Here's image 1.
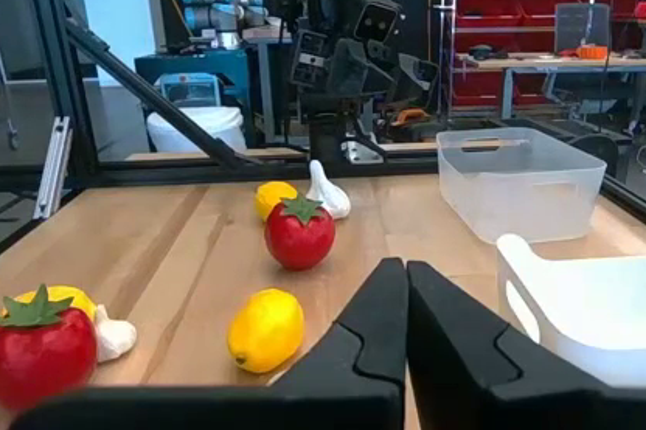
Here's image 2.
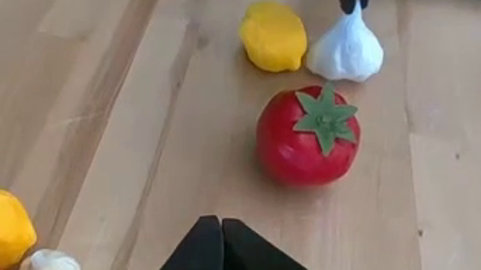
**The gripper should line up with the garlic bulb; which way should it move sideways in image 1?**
left

